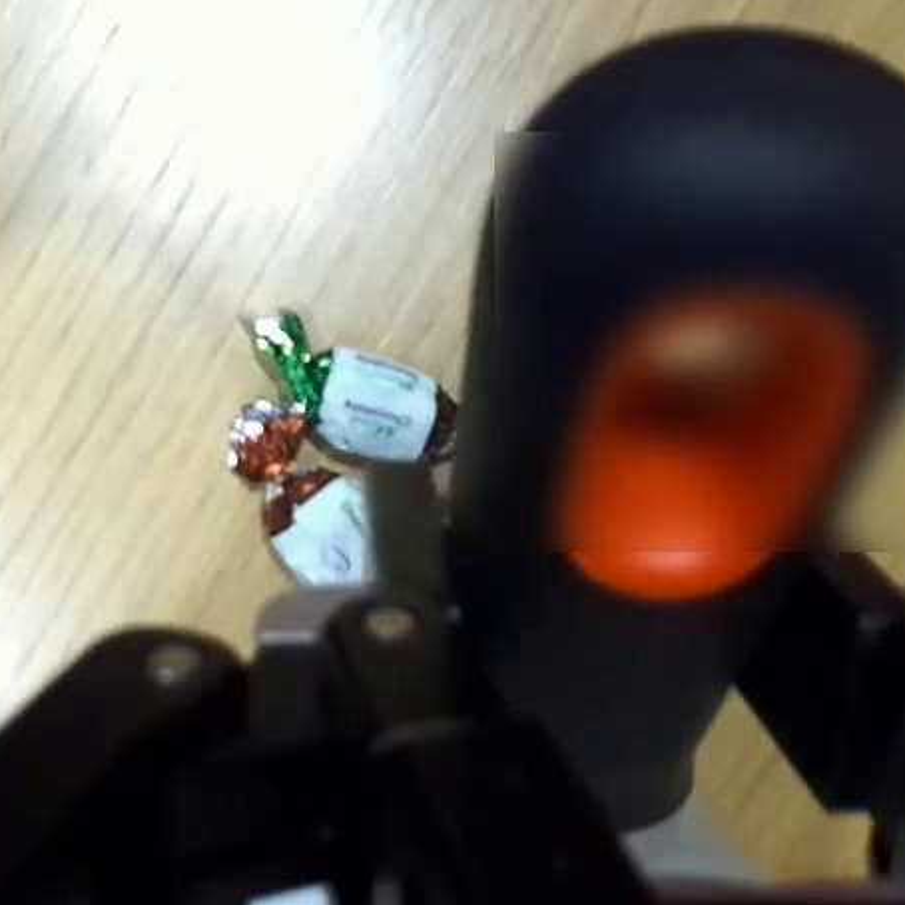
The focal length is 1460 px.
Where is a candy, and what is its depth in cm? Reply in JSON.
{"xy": [381, 411], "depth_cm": 28.5}
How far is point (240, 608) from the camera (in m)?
0.297
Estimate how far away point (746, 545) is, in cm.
12.6
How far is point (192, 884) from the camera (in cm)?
11.9
